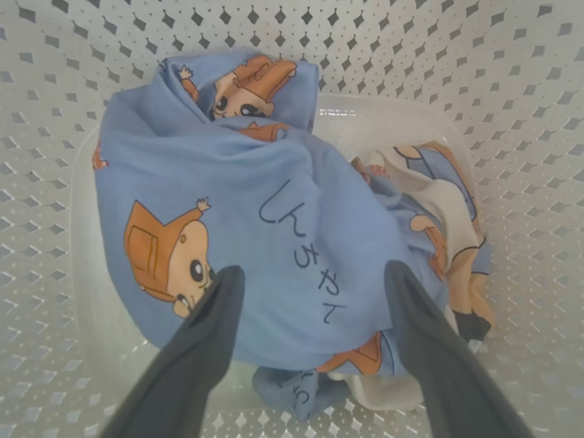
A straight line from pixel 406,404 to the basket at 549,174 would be 13.5 cm long.
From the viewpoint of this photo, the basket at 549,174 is 15.6 cm away.
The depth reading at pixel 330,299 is 13.1 cm.
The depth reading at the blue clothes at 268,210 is 13.2 cm.
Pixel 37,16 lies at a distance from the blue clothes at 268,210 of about 11.4 cm.
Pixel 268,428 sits 18.5 cm from the camera.
